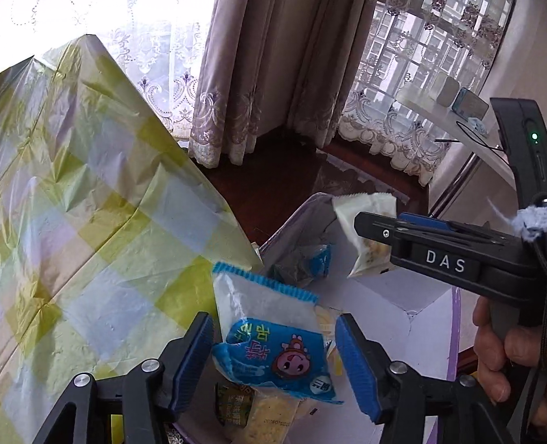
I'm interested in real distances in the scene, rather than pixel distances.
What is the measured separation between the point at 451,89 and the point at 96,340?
105.6cm

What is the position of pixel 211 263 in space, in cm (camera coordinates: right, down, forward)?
(-5.0, 3.3, 19.4)

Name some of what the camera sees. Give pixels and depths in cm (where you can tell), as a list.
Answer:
- yellow-and-white checked plastic cloth [53,223]
- small blue-ended packet [306,261]: 32.6 cm
- yellowish cracker pack [261,421]: 17.1 cm

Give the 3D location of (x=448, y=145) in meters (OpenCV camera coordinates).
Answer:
(1.051, -0.500, 1.205)

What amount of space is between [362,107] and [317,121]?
1.004 feet

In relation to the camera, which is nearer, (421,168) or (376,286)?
(376,286)

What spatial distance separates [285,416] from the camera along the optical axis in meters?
0.178

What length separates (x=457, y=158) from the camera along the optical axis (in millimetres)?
1070

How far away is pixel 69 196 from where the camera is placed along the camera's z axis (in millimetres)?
197

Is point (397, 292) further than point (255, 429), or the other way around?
point (397, 292)

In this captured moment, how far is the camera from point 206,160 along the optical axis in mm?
1092

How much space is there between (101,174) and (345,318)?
24.6 cm

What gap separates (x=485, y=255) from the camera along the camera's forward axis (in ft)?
0.274

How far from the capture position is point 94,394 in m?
0.050

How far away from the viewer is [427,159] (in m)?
1.335

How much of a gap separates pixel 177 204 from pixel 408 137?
153.9 centimetres

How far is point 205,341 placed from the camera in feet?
0.311
